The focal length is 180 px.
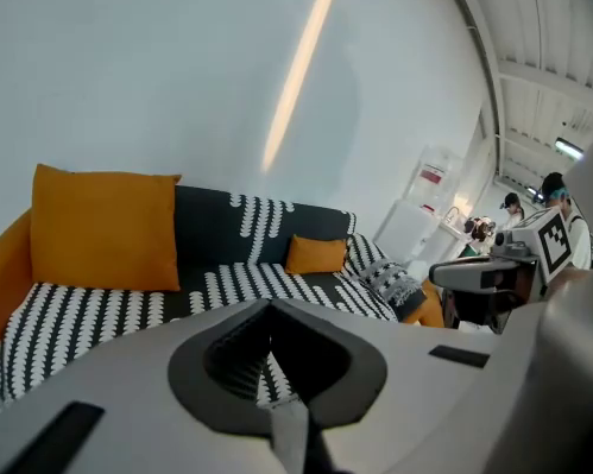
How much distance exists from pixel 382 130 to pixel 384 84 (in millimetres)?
238

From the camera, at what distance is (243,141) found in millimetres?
577

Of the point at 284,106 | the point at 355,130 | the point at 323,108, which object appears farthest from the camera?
the point at 355,130

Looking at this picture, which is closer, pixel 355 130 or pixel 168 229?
pixel 168 229

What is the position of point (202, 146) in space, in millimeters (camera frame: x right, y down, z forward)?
(-321, -311, 517)

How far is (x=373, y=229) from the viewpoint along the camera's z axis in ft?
4.596

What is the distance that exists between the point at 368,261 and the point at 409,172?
780 millimetres

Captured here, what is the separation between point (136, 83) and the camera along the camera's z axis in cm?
28.5

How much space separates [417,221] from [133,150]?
160.5 cm

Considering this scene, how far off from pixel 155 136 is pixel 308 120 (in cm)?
58.1

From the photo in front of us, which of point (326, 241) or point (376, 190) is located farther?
point (376, 190)

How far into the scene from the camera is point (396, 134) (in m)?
0.920

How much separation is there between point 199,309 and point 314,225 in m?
0.639

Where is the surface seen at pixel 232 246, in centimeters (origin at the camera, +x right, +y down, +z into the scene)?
(-26.1, 4.3, 70.8)

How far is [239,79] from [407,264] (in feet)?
4.783

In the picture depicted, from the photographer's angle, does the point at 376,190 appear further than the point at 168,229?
Yes

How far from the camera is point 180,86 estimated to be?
14.23 inches

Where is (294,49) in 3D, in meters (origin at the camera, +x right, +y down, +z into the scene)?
(0.019, -0.657, 0.438)

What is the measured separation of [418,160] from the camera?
1178 mm

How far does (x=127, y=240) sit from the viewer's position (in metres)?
0.382

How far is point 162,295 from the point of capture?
48.0cm

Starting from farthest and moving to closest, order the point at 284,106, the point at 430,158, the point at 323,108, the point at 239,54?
the point at 430,158
the point at 323,108
the point at 284,106
the point at 239,54

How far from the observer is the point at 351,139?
793mm
